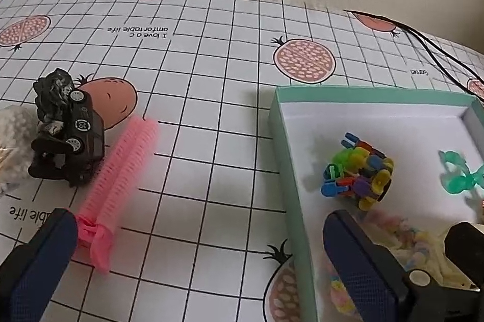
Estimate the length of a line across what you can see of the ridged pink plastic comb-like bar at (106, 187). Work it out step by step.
Real span ≈ 2.4 cm
Edges: (92, 182), (129, 196)
Span in pixels = sqrt((129 - 92)^2 + (196 - 182)^2) = 40 px
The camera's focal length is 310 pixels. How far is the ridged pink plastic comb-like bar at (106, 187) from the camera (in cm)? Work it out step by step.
Distance from the camera = focal length * real span / span in pixels = 310 * 2.4 / 40 = 18.6 cm
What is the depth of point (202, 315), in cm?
15.1
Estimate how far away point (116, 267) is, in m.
0.17
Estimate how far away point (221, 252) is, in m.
0.17
